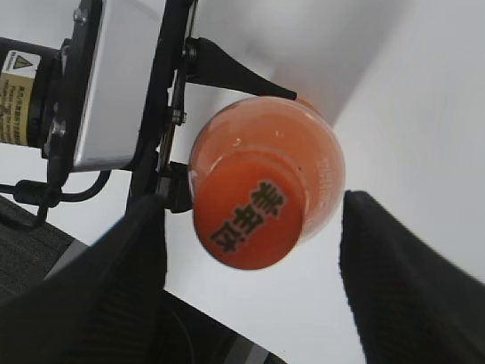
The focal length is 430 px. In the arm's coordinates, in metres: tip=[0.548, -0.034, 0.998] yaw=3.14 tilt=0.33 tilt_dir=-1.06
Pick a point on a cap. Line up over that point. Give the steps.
Cap: at (255, 214)
Going straight down, the gripper lands at: (254, 227)
Gap right in the image ~ 0.002 m
Gap up in the image ~ 0.007 m
Image right, in the arm's axes = (cos(yaw), sin(yaw)) = (cos(3.14), sin(3.14)) = (-1.000, 0.002)
Image up, in the arm's axes = (-sin(yaw), cos(yaw)) = (-0.002, -1.000)
Move = gap right * image right + gap up * image up = 0.002 * (-1.000, 0.002) + 0.007 * (-0.002, -1.000) = (-0.002, -0.007) m
Target = tip + move = (0.548, -0.034) + (-0.002, -0.007) = (0.546, -0.041) m
Distance to move = sqrt((-0.002)**2 + (-0.007)**2) = 0.007 m
Lined up before moving (within 0.02 m)? 0.007 < 0.02, so yes
